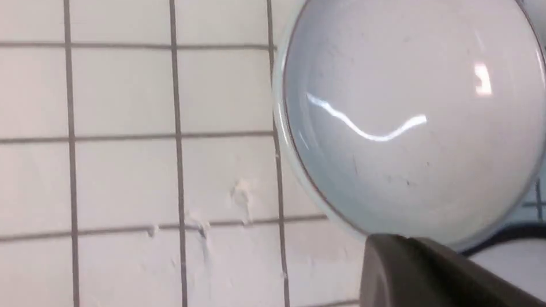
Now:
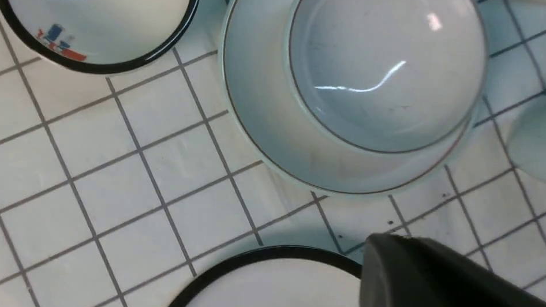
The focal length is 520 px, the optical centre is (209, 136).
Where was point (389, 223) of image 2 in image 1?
out of view
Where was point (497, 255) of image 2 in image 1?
out of view
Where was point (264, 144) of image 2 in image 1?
out of view
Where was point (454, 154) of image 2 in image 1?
out of view
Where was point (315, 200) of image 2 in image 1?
out of view
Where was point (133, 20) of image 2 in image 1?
out of view
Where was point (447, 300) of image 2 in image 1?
on the gripper
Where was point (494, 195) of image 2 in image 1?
out of view
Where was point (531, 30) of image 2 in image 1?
out of view
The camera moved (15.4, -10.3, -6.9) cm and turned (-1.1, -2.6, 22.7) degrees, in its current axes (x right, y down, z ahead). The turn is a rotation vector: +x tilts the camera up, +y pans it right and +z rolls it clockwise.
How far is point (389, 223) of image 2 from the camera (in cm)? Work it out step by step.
Same point in image 1: out of view, so can't triangulate
Estimated depth: about 35.5 cm
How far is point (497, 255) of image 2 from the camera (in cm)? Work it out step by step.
Same point in image 1: out of view, so can't triangulate
Estimated depth: about 36.6 cm
